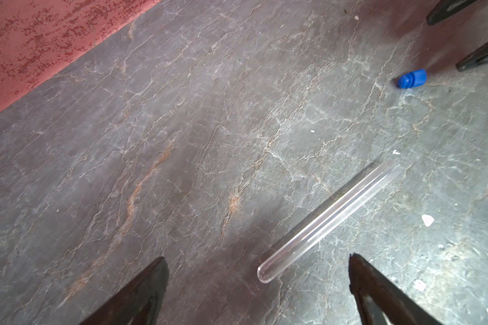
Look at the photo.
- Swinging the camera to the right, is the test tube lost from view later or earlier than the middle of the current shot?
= later
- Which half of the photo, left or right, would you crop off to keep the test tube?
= left
